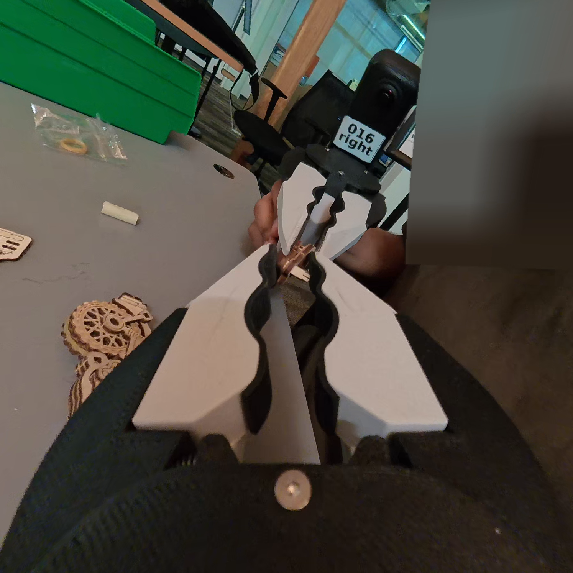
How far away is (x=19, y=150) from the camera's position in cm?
24.7

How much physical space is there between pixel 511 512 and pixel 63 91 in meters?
0.45

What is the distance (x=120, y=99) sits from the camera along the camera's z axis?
351 millimetres

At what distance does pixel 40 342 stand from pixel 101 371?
0.05 metres

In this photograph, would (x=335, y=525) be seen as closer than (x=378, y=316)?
Yes

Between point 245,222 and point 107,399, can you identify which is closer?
point 107,399

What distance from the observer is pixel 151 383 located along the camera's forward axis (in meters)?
0.07

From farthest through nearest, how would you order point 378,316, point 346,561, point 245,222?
point 245,222 > point 378,316 > point 346,561

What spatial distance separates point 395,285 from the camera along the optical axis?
1.016 feet

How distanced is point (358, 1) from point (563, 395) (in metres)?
6.49

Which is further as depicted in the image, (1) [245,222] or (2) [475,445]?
(1) [245,222]

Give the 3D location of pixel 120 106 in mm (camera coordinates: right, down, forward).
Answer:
(-188, -207, 356)

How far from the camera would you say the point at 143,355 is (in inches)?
3.20

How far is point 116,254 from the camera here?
0.738 ft

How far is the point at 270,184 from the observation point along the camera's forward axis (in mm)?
2754

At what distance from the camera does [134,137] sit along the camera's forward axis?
1.249ft

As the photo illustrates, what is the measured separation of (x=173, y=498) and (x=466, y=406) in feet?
0.20

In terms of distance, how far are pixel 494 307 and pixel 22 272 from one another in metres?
0.30

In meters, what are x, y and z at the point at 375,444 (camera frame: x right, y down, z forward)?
(0.018, 0.031, 0.060)

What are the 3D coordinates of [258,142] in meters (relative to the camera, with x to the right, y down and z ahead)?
(-0.171, -0.923, 1.950)

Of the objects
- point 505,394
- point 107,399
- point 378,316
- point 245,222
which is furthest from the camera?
point 245,222

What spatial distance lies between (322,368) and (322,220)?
196 mm

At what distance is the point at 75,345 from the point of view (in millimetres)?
143
